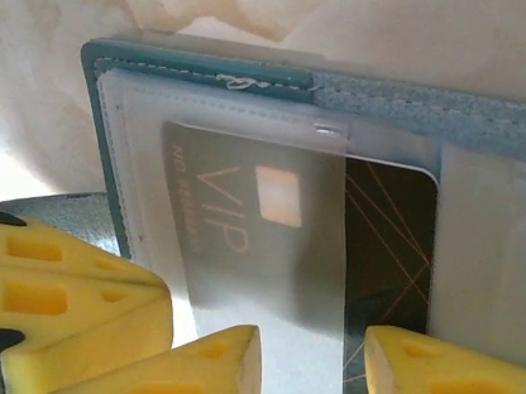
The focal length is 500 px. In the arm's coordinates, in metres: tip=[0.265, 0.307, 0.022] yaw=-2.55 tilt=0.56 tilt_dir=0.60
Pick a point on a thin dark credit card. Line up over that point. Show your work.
Thin dark credit card: at (306, 244)
Where the gripper would land: (330, 331)
Gap right in the picture ≈ -0.006 m
Gap up in the picture ≈ 0.018 m
Picture right, in the arm's axes = (cos(yaw), sin(yaw)) = (cos(-2.55), sin(-2.55)) = (-0.830, -0.558)
Picture up, in the arm's axes = (-sin(yaw), cos(yaw)) = (0.558, -0.830)
Move = gap right * picture right + gap up * picture up = -0.006 * (-0.830, -0.558) + 0.018 * (0.558, -0.830) = (0.015, -0.012) m
Target = tip + move = (0.265, 0.307) + (0.015, -0.012) = (0.280, 0.295) m
Distance to move = sqrt(0.015^2 + (-0.012)^2) = 0.019 m
Lined up to begin with (within 0.02 m)? 0.019 < 0.02, so yes
